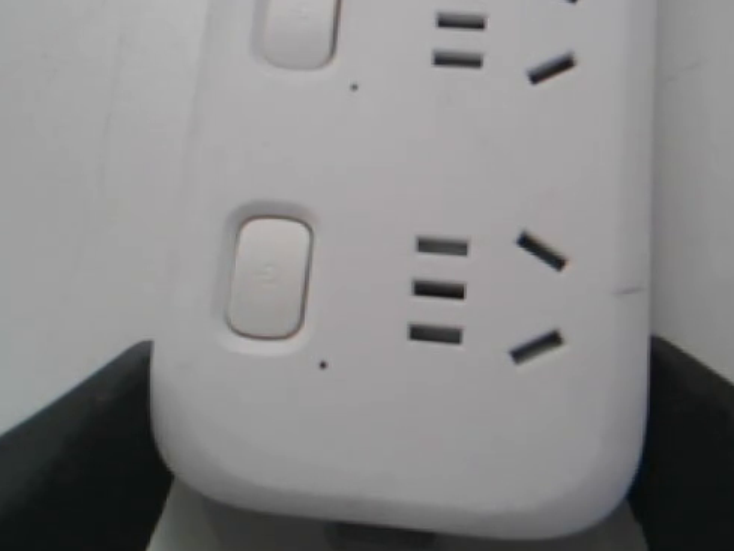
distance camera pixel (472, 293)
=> 0.105 m or so.
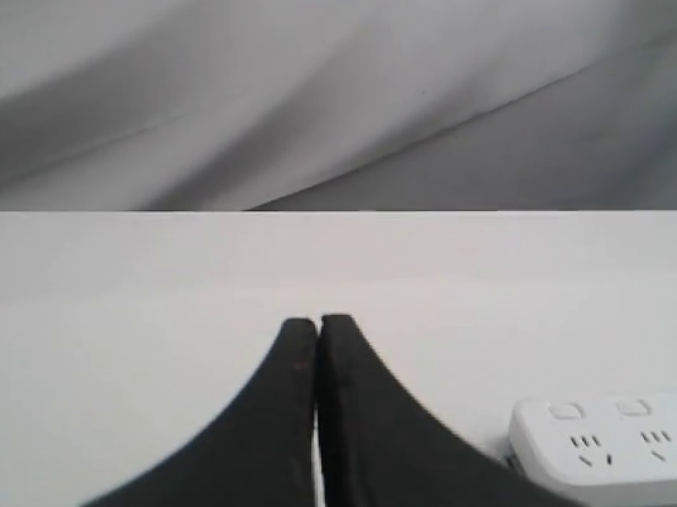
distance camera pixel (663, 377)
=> 0.471 m or so.
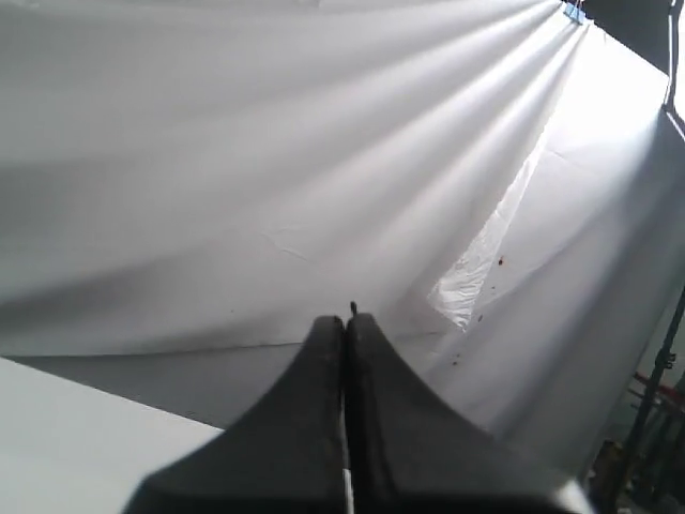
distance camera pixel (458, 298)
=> 1.091 m or so.
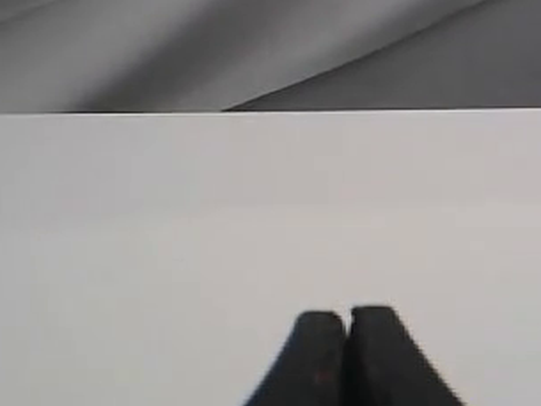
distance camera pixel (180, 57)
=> 0.938 m or so.
